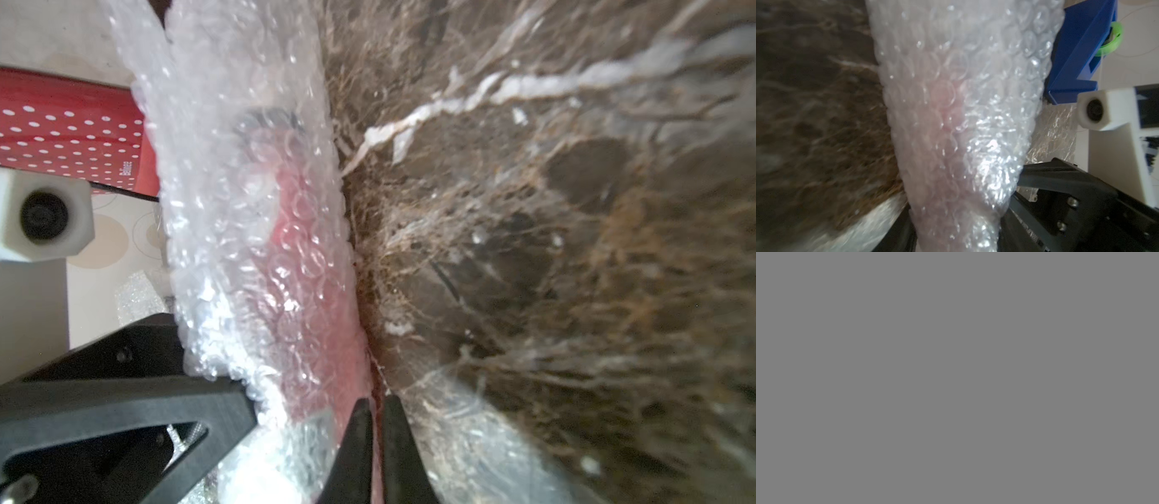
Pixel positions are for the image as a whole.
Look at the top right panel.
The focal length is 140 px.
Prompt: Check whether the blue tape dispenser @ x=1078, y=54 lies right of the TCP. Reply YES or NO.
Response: YES.

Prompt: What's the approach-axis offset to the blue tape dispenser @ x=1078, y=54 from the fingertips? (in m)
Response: 0.175 m.

